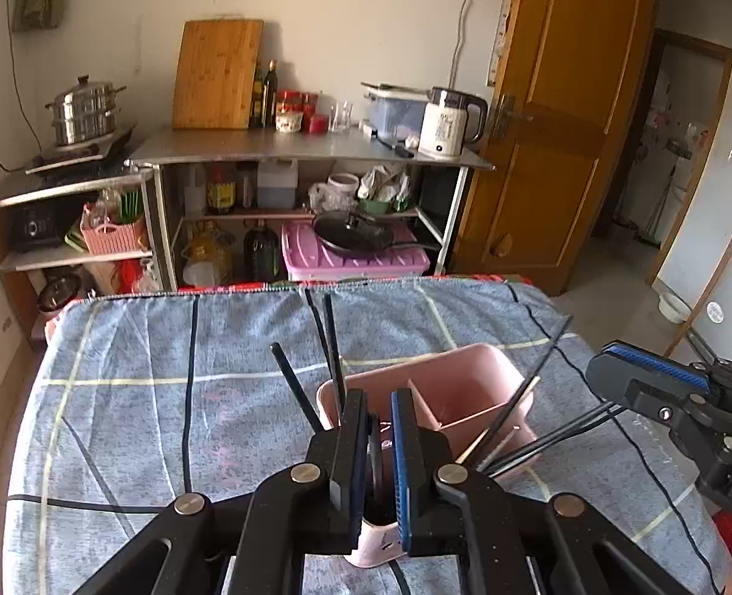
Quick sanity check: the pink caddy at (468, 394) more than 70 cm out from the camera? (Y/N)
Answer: N
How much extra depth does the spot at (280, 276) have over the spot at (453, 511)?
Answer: 152.4 cm
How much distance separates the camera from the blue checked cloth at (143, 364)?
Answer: 38.6 cm
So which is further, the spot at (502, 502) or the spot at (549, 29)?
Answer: The spot at (549, 29)
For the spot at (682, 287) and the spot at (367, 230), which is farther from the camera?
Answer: The spot at (682, 287)
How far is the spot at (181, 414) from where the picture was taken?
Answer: 34.4 cm
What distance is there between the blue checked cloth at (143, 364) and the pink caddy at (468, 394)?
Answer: 36.0 cm
